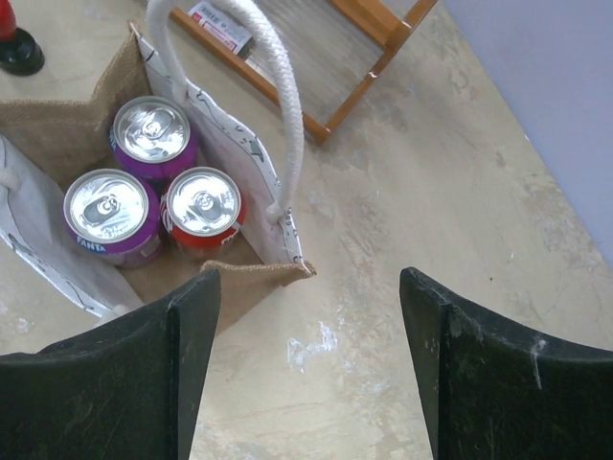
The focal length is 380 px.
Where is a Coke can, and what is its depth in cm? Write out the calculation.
Position in the image: (203, 208)
Endpoints: (172, 181), (231, 240)
Size in pixels = sqrt((231 - 172)**2 + (240 - 181)**2) = 83 px
True size ~ 6.2 cm
Distance = focal length * true size / size in pixels = 380 * 6.2 / 83 = 28.4 cm
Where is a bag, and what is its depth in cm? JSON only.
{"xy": [54, 141], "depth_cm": 27.9}
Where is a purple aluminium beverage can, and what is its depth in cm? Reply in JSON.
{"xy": [111, 210], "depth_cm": 26.2}
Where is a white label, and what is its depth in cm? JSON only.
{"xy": [214, 19], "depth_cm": 41.8}
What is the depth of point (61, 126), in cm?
26.1
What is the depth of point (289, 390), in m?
0.384
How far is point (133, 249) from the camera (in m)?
0.275
